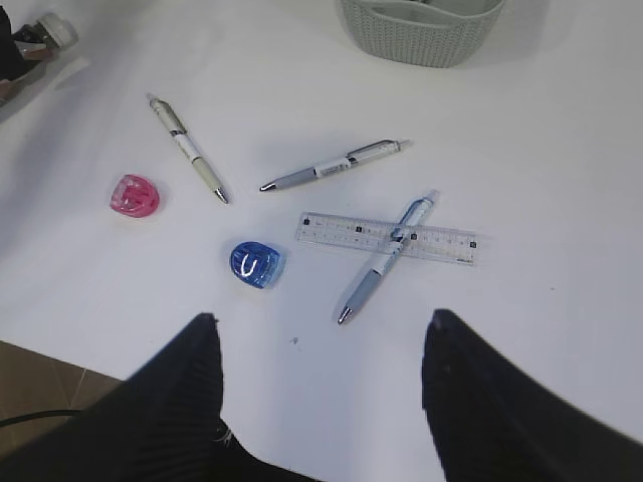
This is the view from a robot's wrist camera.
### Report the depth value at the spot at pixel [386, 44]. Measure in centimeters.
47.1

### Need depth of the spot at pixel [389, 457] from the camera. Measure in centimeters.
39.1

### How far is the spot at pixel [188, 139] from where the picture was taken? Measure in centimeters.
48.7

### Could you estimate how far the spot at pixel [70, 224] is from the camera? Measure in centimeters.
48.0

